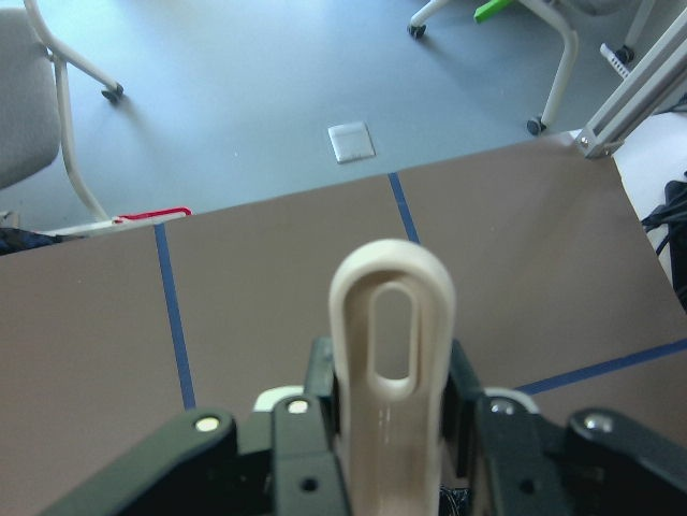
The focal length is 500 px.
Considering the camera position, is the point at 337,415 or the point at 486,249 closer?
the point at 337,415

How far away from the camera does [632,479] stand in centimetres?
9.4

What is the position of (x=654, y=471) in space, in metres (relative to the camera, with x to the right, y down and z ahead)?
(0.055, 0.039, 0.089)

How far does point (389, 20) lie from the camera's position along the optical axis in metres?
1.600

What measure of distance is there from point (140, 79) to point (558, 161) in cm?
129.4

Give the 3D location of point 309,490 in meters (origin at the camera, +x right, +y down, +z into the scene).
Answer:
(-0.007, 0.040, 0.085)

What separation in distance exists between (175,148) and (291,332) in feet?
3.462

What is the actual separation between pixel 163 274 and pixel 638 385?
1.483 feet

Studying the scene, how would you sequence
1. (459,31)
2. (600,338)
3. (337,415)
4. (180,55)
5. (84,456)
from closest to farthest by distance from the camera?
1. (337,415)
2. (84,456)
3. (600,338)
4. (180,55)
5. (459,31)

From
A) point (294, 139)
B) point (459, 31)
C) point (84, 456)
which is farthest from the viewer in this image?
point (459, 31)

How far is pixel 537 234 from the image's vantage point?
0.509 meters

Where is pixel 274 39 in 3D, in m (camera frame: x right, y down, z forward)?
(-0.229, -0.673, 1.538)

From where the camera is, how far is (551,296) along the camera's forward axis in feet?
1.587

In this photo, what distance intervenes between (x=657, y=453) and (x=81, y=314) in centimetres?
46.8

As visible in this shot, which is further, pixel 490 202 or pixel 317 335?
pixel 490 202

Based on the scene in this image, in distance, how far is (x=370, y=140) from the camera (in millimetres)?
1408

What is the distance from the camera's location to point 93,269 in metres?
0.467

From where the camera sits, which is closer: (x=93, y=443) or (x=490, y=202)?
(x=93, y=443)

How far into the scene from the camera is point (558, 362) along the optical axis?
0.458m

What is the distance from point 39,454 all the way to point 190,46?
54.23 inches

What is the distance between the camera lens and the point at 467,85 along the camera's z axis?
1.510 metres

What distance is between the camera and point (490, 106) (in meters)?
1.483

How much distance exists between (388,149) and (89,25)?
1.000 meters
